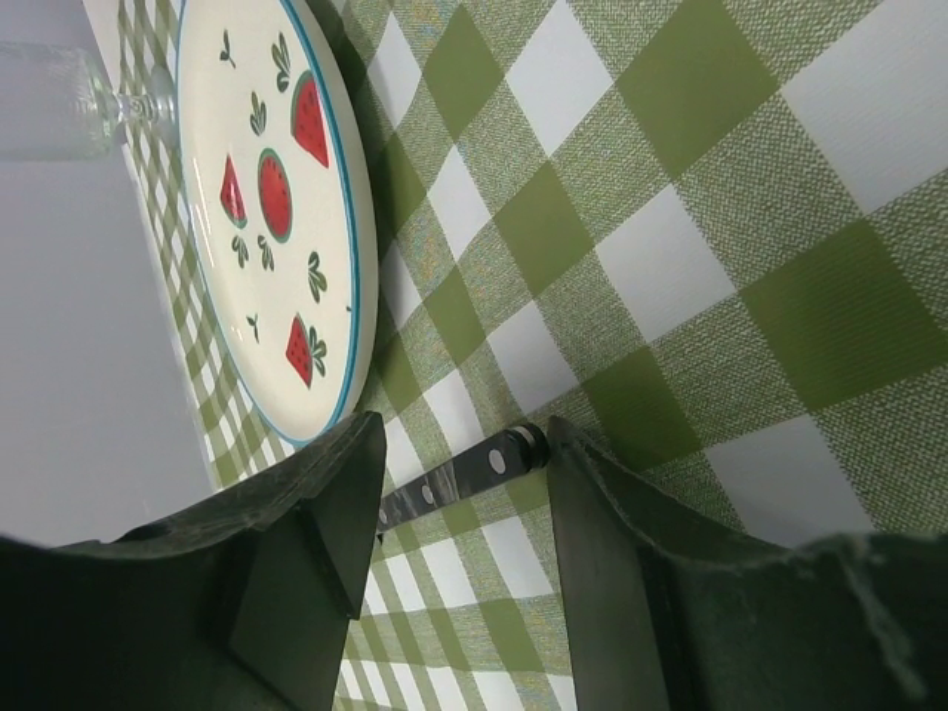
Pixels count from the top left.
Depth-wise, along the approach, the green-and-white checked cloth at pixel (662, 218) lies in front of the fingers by 1.4 cm.
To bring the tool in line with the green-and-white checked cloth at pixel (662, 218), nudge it right.
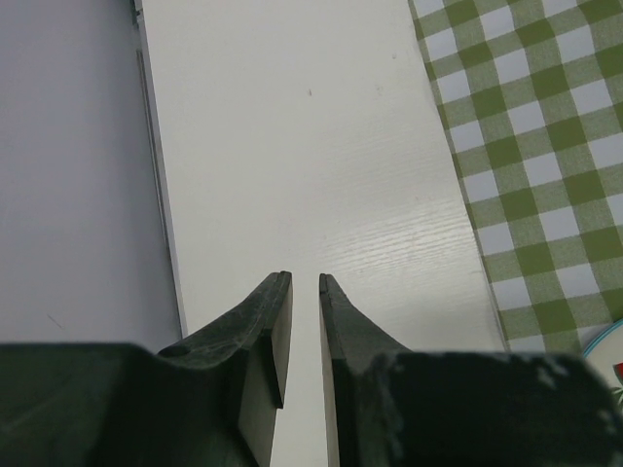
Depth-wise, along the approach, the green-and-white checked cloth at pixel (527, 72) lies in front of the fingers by 24.0 cm.
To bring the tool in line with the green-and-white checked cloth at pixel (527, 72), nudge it right.
